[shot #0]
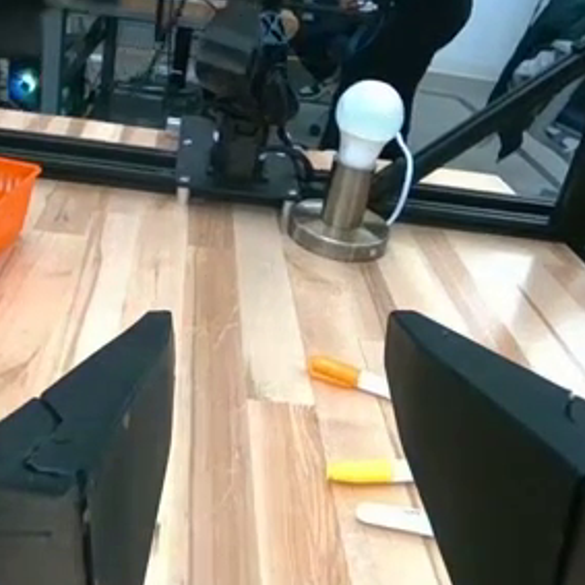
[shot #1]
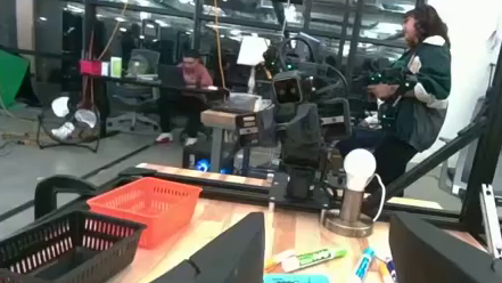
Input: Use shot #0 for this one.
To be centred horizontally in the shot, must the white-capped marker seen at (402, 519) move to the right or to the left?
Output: left
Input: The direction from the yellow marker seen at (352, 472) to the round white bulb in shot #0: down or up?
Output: up
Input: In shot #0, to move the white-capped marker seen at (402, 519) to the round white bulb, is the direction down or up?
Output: up
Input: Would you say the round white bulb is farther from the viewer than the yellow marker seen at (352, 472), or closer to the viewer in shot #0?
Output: farther
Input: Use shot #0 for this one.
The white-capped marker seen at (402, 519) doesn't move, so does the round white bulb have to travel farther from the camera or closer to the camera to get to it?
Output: closer
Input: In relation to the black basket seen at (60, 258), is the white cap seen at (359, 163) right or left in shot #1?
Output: right
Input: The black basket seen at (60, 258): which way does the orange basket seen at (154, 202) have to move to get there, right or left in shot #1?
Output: left
